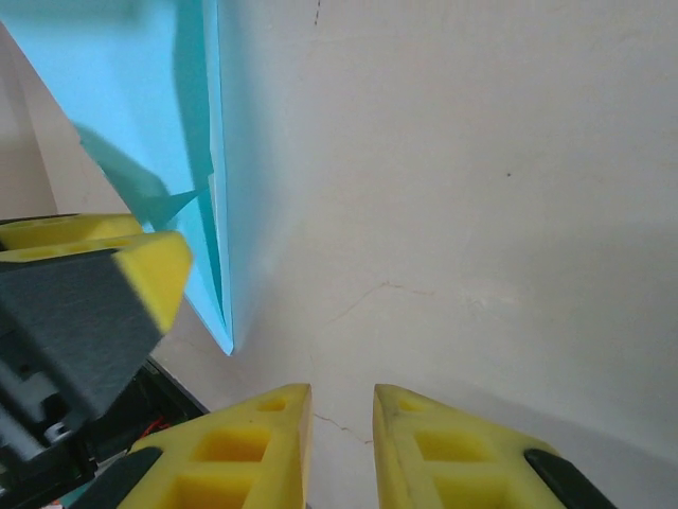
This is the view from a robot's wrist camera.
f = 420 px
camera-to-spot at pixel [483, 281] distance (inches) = 4
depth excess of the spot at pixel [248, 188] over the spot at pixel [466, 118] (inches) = 3
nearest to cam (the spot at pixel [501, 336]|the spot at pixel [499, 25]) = spot at pixel [499, 25]
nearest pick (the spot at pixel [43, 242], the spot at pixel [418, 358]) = spot at pixel [418, 358]
